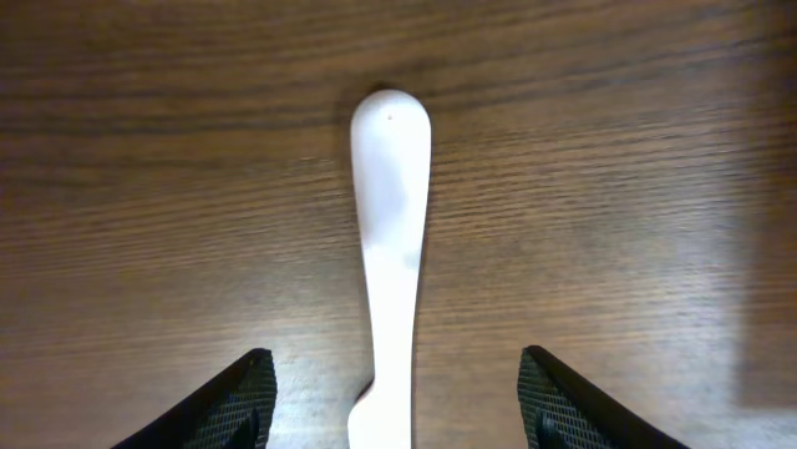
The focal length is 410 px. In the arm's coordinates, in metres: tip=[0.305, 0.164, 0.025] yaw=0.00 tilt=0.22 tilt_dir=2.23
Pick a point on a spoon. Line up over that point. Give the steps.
Spoon: at (391, 129)
Spot straight below the gripper: (411, 303)
Error right in the picture ≈ -0.006 m
Error up in the picture ≈ 0.053 m
Picture right, in the arm's axes = (cos(yaw), sin(yaw)) = (cos(0.00), sin(0.00)) = (1.000, 0.000)
Picture up, in the arm's axes = (-sin(yaw), cos(yaw)) = (0.000, 1.000)
Move = error right × picture right + error up × picture up = -0.006 × (1.000, 0.000) + 0.053 × (0.000, 1.000) = (-0.006, 0.053) m
New position = tip + move = (0.305, 0.164) + (-0.006, 0.053) = (0.299, 0.217) m
Length of the move = √((-0.006)² + 0.053²) = 0.053 m
Lined up to begin with (within 0.02 m)? 0.053 ≥ 0.02, so no
